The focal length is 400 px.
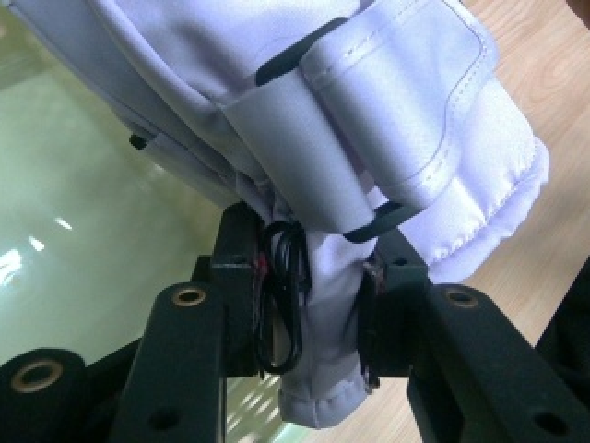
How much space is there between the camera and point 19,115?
0.244 m

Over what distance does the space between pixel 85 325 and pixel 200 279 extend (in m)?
0.171

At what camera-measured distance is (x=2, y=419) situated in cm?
4.7

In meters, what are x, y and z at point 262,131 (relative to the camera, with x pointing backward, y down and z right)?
(-0.072, -0.016, -0.006)

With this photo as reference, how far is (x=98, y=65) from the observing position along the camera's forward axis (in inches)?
3.47

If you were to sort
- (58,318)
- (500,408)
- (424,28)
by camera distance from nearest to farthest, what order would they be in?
(500,408)
(424,28)
(58,318)

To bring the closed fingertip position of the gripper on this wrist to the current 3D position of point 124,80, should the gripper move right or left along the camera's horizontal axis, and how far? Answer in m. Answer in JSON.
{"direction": "left", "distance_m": 0.040}

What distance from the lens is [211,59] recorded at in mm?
81

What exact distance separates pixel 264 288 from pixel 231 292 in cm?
1.1

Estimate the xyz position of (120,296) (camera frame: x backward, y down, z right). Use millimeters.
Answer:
(-229, 44, -103)

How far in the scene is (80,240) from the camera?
0.232 m

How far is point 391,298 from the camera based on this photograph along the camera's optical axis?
0.080 metres

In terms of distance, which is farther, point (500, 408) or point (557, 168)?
point (557, 168)

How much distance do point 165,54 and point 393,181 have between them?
2.10 inches

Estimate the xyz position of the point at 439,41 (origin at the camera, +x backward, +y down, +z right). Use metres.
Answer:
(-0.078, -0.034, 0.027)

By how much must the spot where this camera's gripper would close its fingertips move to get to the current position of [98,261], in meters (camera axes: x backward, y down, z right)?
(-0.118, 0.016, -0.119)

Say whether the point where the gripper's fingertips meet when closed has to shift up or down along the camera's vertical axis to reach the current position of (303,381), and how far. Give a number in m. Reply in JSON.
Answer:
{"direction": "down", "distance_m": 0.028}

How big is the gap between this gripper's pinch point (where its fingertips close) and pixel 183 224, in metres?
0.160

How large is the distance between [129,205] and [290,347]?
196mm

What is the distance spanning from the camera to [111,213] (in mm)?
243

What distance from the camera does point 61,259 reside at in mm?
225

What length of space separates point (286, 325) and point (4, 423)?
5.3 centimetres

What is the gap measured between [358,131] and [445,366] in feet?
0.134

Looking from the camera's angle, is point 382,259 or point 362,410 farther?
point 362,410

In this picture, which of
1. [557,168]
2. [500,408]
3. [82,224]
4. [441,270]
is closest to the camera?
[500,408]

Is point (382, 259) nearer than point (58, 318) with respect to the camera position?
Yes

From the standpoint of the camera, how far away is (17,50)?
25.5 centimetres
